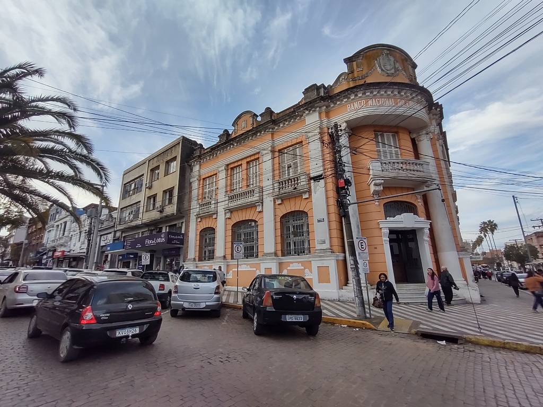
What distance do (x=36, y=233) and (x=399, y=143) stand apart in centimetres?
5891

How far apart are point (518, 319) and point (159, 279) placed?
1375 centimetres

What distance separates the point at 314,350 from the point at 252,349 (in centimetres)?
136

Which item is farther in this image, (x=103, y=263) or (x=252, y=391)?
(x=103, y=263)

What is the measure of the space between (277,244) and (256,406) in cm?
1205

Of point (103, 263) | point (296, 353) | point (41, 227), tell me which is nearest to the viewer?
point (296, 353)

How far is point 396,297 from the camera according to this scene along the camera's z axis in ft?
29.3

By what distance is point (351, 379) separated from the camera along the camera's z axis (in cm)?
426

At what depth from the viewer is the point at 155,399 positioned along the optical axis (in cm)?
349

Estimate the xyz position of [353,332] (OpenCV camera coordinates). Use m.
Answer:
(2.37, 3.71, 7.64)

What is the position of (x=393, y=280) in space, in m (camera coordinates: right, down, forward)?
(5.62, 3.55, 12.23)

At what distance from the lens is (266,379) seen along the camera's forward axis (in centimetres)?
420

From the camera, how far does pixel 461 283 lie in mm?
12633

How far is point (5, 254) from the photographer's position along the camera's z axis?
54281 millimetres

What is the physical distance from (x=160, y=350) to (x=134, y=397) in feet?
6.96

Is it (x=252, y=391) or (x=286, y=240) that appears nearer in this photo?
(x=252, y=391)

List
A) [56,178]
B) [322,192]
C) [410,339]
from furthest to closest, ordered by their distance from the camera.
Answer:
[322,192], [56,178], [410,339]

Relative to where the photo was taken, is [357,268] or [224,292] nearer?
[357,268]

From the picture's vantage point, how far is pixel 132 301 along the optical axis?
17.8 feet

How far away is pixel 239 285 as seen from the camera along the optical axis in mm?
16500

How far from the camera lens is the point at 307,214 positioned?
14891mm

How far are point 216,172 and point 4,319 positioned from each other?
14.0 meters

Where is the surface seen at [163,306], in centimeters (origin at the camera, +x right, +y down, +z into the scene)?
(-475, 452, 1165)
